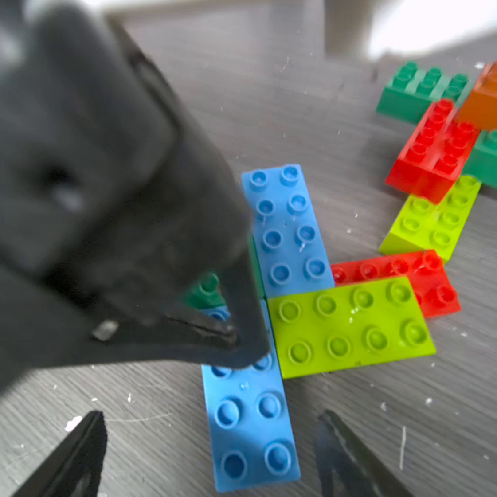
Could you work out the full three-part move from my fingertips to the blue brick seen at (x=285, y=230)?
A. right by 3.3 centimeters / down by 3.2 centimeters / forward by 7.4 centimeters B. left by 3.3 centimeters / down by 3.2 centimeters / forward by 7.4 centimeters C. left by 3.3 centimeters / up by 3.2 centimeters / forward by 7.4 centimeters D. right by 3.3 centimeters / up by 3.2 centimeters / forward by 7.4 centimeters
D. right by 3.3 centimeters / up by 3.2 centimeters / forward by 7.4 centimeters
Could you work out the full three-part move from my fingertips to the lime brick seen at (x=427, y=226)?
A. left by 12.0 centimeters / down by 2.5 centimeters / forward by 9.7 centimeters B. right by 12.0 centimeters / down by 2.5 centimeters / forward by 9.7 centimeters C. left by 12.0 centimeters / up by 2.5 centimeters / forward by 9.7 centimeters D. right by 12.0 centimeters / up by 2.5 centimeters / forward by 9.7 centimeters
D. right by 12.0 centimeters / up by 2.5 centimeters / forward by 9.7 centimeters
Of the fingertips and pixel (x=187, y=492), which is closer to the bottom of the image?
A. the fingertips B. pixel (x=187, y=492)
B. pixel (x=187, y=492)
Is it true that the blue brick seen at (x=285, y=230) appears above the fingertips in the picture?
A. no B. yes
B. yes
